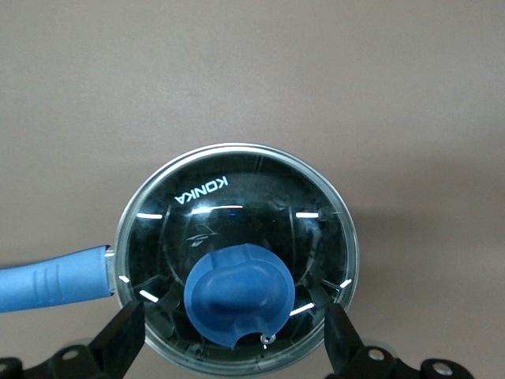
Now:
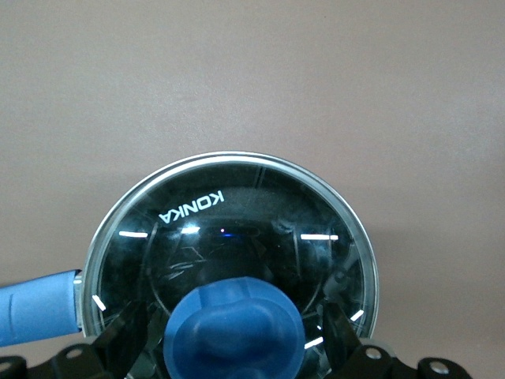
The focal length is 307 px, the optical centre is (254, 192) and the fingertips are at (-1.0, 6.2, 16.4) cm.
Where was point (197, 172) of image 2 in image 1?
[205, 161]
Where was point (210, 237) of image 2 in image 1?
[217, 215]
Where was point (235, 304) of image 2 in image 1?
[239, 265]
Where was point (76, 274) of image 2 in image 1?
[106, 248]
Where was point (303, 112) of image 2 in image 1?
[296, 104]
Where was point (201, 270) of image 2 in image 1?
[211, 241]
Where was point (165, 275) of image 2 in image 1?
[182, 246]
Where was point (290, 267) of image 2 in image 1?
[284, 238]
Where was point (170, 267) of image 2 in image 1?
[186, 239]
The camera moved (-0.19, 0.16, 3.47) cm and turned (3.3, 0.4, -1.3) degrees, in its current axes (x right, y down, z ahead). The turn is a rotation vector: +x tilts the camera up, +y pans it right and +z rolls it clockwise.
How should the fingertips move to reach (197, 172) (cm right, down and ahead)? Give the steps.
In image 1: (205, 161)
Lens distortion: small
Without the rotation = (205, 161) rotated by (-3.3, -0.4, 1.3) degrees = (204, 178)
Shift in x = 204 - 197 = 7 px, too small to triangulate
Depth ≈ 16.7 cm
Right of the camera = (x - centre x) × depth / focal length = (197 - 254) × 16.7 / 307 = -3.1 cm
Down from the camera = (y - centre y) × depth / focal length = (172 - 192) × 16.7 / 307 = -1.1 cm
Offset = (right, down, depth) - fingertips = (-3.1, -1.1, 16.7) - (-1.0, 6.2, 16.4) = (-2.1, -7.3, 0.3) cm
Between the fingers? no
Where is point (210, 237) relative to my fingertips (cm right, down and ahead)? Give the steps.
In image 1: (217, 215)
Lens distortion: small
Without the rotation = (217, 215) rotated by (-3.3, -0.4, 1.3) degrees = (214, 232)
Shift in y = 232 - 237 = -5 px, too small to triangulate
Depth ≈ 16.7 cm
Right of the camera = (x - centre x) × depth / focal length = (210 - 254) × 16.7 / 307 = -2.4 cm
Down from the camera = (y - centre y) × depth / focal length = (237 - 192) × 16.7 / 307 = 2.4 cm
Offset = (right, down, depth) - fingertips = (-2.4, 2.4, 16.7) - (-1.0, 6.2, 16.4) = (-1.4, -3.8, 0.3) cm
Between the fingers? no
